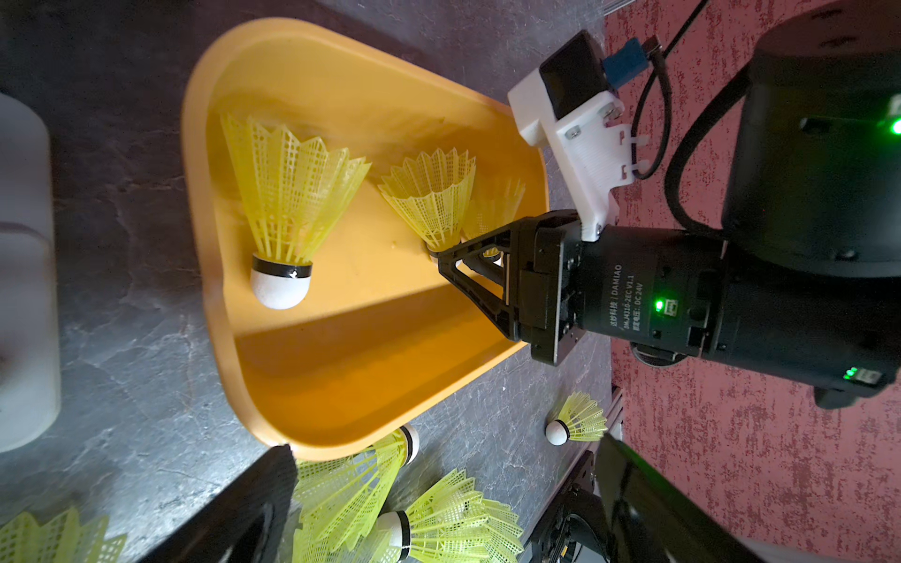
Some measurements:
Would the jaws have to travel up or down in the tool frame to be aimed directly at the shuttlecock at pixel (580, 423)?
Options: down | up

down

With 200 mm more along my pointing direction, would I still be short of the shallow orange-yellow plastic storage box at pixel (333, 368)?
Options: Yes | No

No

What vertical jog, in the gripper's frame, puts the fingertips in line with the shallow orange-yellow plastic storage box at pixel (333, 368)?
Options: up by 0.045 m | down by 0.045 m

down by 0.045 m

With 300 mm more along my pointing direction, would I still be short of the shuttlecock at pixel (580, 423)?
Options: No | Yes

No

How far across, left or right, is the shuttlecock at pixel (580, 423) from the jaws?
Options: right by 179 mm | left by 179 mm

right by 179 mm

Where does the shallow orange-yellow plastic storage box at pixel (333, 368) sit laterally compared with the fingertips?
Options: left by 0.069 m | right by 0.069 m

left by 0.069 m

